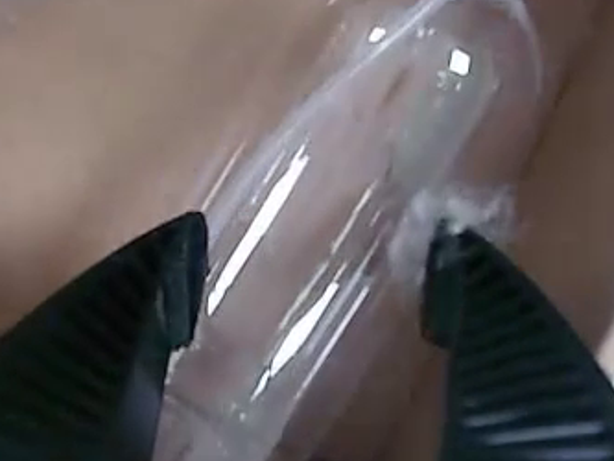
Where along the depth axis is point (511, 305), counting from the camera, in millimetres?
Approx. 114 mm.
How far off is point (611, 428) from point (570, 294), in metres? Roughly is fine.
Approx. 0.04 m.
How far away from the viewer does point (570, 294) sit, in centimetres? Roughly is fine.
Approx. 13 cm.
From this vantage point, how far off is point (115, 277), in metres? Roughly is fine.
Approx. 0.12 m.
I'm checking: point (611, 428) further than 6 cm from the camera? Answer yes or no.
Yes.
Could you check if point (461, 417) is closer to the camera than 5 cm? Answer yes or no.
No.
